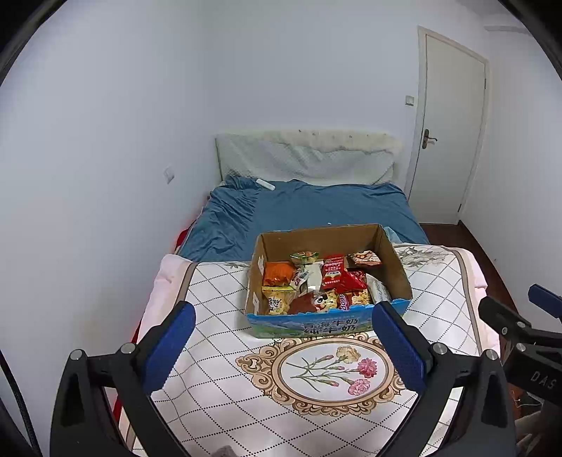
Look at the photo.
camera to the open cardboard box at (399, 271) longer than camera to the blue sheet at (316, 207)?
Options: Yes | No

No

Depth of the quilt at (218, 387) from the viewer?
Options: 574 mm | 334 mm

334 mm

What distance is pixel (286, 130) from the camera at?
Options: 2859 mm | 1507 mm

1507 mm

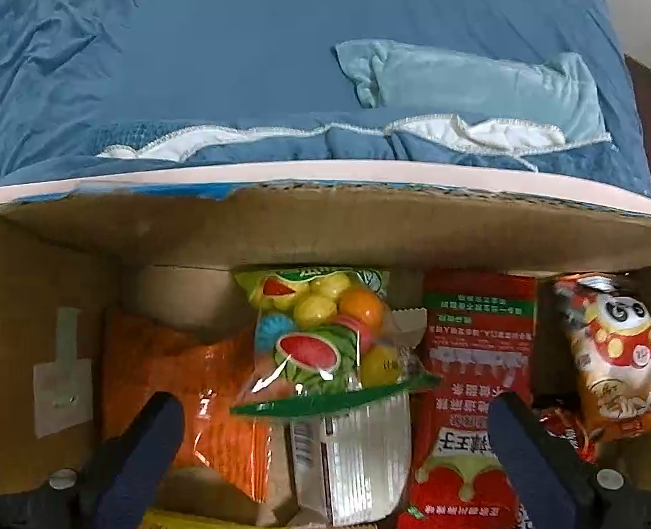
camera to the red pack at (468, 399) longer than camera to the cardboard box at (38, 308)?
Options: Yes | No

Yes

Depth of pixel (456, 342) from the viewer?
Options: 133 mm | 187 mm

187 mm

What distance is the watermelon bubble-gum bag at (325, 334) from the camera at?
Options: 258 mm | 139 mm

139 mm

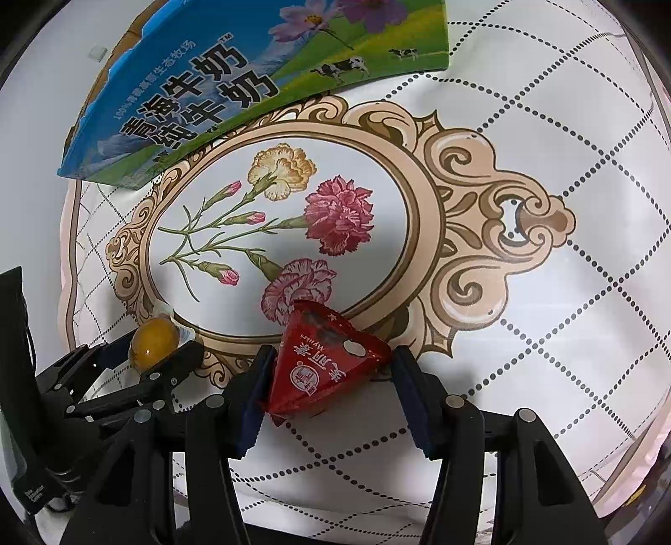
camera to pixel (165, 277) longer than camera to pixel (532, 336)?
Options: Yes | No

Yes

Depth of the red pyramid-shaped packet at (327, 365) from the viewer?
Options: 103 mm | 219 mm | 150 mm | 70 mm

103 mm

What distance is pixel (211, 260) from the camera at?
Options: 464 mm | 279 mm | 168 mm

168 mm

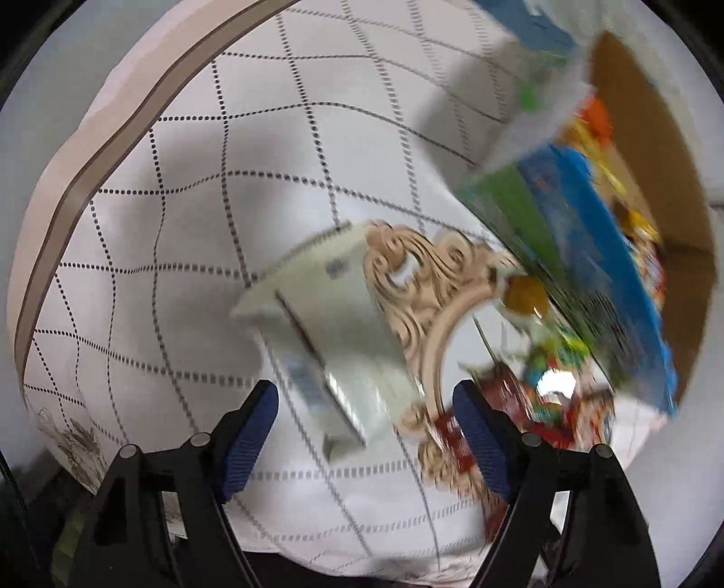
camera to the whitish snack pack at (326, 335) longer than camera to pixel (471, 511)?
Options: Yes | No

No

Depth of pixel (255, 146) from the viewer?
Options: 125 mm | 235 mm

125 mm

What distance is pixel (332, 487) from the camera at?
Options: 137 mm | 271 mm

137 mm

